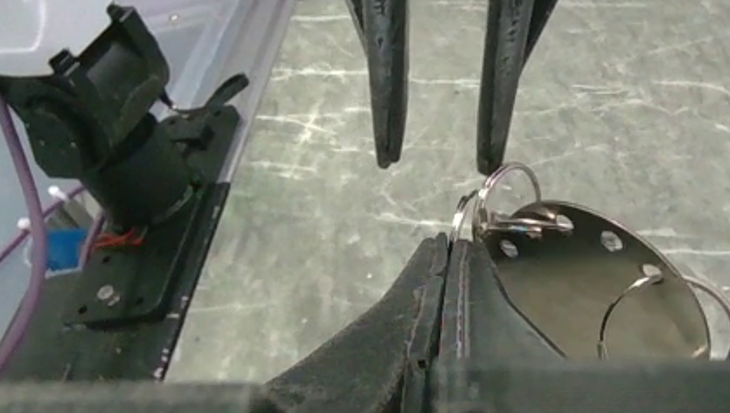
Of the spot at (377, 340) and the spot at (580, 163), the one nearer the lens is the spot at (377, 340).
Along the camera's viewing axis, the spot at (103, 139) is 0.466m out.
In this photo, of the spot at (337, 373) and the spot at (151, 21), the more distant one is the spot at (151, 21).
